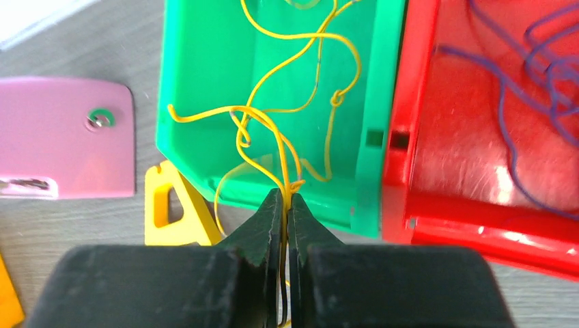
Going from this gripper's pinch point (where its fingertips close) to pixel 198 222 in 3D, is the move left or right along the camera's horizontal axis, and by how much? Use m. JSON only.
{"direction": "left", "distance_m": 0.068}

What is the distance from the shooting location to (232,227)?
0.780 ft

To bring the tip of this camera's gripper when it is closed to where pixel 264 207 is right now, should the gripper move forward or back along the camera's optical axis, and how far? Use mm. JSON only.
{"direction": "back", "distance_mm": 31}

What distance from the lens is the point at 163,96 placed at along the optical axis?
16.6 cm

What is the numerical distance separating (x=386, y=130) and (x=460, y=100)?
0.084 metres

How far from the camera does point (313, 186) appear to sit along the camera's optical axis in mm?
175

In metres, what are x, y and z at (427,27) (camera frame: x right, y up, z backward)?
(0.051, 0.052, -0.110)

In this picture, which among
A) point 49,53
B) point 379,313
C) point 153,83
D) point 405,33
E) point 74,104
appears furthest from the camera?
point 49,53

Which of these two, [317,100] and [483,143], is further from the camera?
[317,100]

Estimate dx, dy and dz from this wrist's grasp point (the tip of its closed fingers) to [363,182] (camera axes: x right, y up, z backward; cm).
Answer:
(3.4, 1.0, 2.4)

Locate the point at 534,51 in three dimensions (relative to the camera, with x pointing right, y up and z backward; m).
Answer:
(0.130, 0.061, -0.157)

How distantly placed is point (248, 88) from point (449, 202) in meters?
0.153

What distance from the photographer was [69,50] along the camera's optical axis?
12.13 inches

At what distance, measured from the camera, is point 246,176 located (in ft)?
0.601

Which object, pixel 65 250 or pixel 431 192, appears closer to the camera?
pixel 431 192

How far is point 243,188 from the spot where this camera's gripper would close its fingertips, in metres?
0.037

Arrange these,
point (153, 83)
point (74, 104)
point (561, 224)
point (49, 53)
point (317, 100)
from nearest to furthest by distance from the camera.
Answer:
point (561, 224) < point (317, 100) < point (74, 104) < point (153, 83) < point (49, 53)

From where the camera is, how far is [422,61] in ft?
0.365

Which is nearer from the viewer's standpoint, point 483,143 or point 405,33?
point 405,33

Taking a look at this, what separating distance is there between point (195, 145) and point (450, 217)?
0.147 meters

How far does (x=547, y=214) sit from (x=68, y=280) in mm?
205

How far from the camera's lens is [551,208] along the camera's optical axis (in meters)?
0.158

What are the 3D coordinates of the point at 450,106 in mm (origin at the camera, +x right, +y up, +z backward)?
(94, 35, -173)

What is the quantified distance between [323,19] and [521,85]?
0.409 feet

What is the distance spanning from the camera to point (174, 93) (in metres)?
0.164

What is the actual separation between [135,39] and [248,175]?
192 mm

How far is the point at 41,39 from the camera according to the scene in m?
0.326
